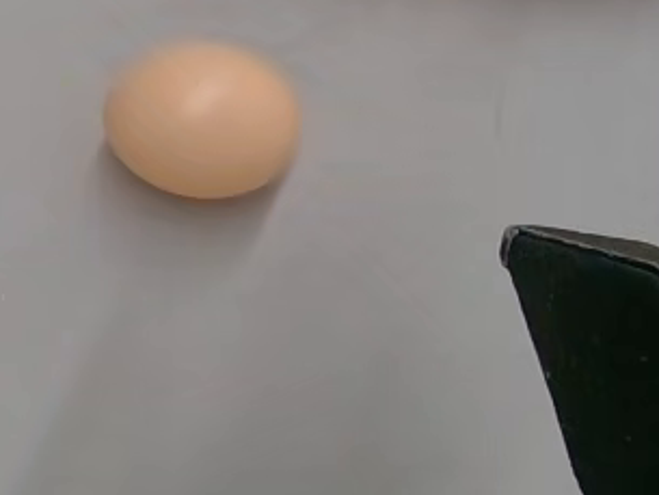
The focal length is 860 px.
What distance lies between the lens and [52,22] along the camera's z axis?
0.215m

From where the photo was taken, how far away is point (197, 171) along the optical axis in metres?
0.195

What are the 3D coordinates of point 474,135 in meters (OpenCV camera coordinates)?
(0.040, -0.032, 0.249)

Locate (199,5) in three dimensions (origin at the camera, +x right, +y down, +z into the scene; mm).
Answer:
(-36, -67, 231)

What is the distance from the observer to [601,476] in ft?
0.298

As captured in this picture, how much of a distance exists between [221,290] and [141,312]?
0.81 inches

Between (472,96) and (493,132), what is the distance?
1.2cm

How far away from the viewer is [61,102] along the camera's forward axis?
0.695 ft

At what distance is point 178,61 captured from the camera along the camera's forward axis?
0.200m

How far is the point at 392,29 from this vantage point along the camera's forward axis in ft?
0.819

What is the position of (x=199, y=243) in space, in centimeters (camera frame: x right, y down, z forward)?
(-3.3, -0.1, 21.4)

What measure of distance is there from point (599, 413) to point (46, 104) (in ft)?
0.538

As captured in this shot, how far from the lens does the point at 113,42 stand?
220 millimetres

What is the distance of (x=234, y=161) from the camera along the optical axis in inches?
7.69

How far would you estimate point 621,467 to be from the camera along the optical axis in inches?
3.45
